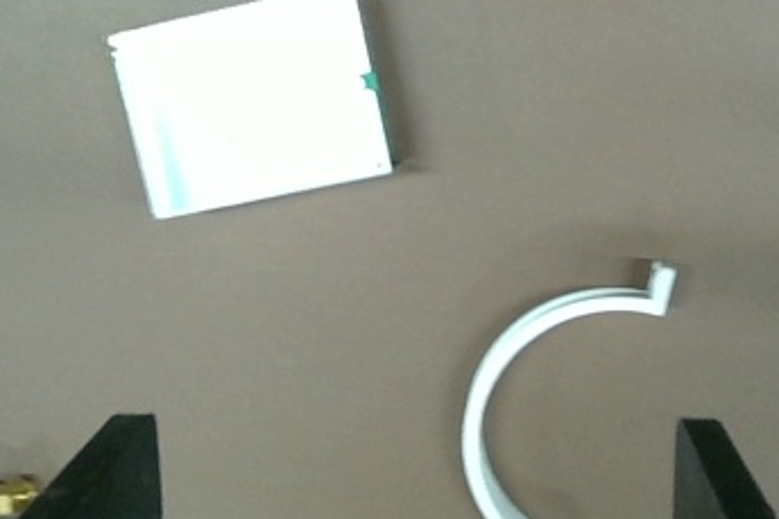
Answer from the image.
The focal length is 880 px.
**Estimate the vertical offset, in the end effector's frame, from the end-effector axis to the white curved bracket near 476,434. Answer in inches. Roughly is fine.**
Down by 5 in

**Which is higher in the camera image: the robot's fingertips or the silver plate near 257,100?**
The silver plate near 257,100

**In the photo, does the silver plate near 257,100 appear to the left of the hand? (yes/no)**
Yes

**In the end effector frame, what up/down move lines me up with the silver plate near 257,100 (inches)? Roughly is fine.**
Up by 2 in

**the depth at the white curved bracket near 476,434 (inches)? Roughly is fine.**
19 in

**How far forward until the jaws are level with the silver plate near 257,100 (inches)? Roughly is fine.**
12 in

